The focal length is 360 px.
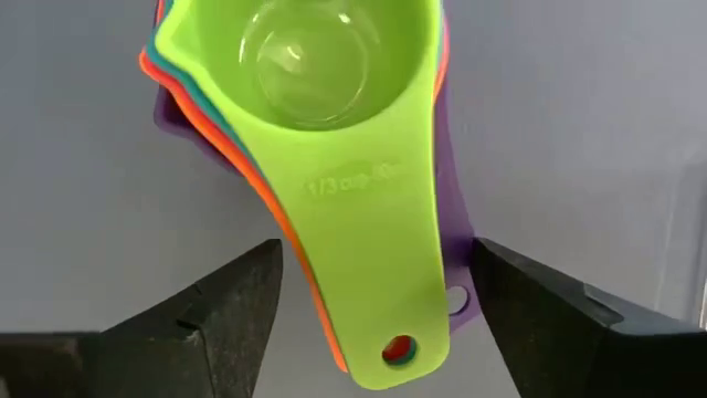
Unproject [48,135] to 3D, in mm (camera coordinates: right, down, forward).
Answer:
(-126, -27, 149)

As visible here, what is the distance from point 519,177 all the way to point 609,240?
0.049 metres

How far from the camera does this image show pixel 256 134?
0.214 feet

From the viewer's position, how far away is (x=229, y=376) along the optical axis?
0.227 ft

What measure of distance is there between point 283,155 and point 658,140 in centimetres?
18.8

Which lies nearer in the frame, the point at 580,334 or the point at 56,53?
the point at 580,334

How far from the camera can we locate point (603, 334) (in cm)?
6.0

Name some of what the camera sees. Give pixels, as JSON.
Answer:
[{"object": "stacked handles", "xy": [376, 210]}]

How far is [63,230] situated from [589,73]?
242mm

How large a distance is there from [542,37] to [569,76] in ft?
0.074

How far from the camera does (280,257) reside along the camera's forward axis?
0.099 m

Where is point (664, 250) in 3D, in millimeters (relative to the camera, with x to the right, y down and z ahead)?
(142, 22, 162)

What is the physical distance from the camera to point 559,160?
0.535 ft

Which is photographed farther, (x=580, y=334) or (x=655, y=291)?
(x=655, y=291)

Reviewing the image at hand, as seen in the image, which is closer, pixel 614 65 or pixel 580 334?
pixel 580 334

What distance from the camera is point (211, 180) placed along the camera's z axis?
0.498 ft

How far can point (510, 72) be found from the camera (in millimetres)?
166

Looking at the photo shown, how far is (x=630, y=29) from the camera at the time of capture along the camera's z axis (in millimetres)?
173
